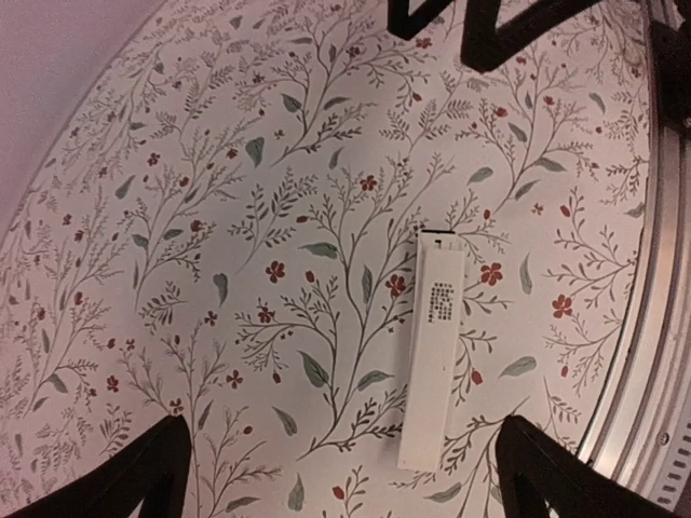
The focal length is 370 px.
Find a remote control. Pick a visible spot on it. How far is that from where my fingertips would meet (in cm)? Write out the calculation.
Where the fingertips would meet: at (343, 443), depth ≈ 9.3 cm
Remote control: at (434, 345), depth ≈ 22.9 cm
Ahead = object depth − fingertip depth = 22.9 − 9.3 = 13.6 cm
Right of the fingertips ≈ 5.9 cm
Down from the fingertips ≈ 0.7 cm
Distance = √(ahead² + right² + down²) = √(13.6² + 5.9² + 0.7²) = 14.8 cm
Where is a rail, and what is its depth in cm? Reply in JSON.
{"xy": [659, 325], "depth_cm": 22.2}
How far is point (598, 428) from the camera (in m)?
0.21
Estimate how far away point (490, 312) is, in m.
0.26
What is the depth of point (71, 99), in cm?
42.7
